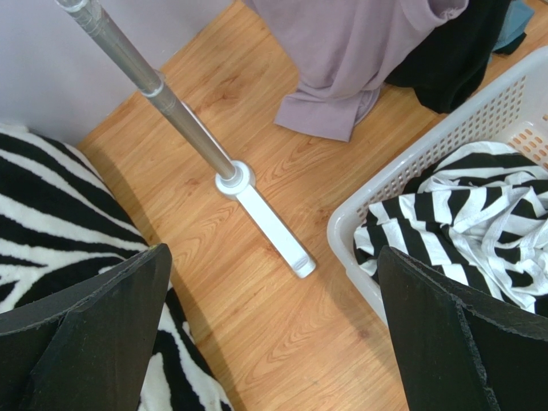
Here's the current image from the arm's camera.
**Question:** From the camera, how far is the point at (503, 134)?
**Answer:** ~48.5 cm

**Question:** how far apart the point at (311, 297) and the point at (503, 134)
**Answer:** ~33.6 cm

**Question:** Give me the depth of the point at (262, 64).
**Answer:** ~64.2 cm

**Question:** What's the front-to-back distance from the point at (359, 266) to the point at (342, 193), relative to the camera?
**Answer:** ~13.5 cm

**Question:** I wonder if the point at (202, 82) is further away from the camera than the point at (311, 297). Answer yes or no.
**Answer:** yes

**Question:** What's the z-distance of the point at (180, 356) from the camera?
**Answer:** ~45.7 cm

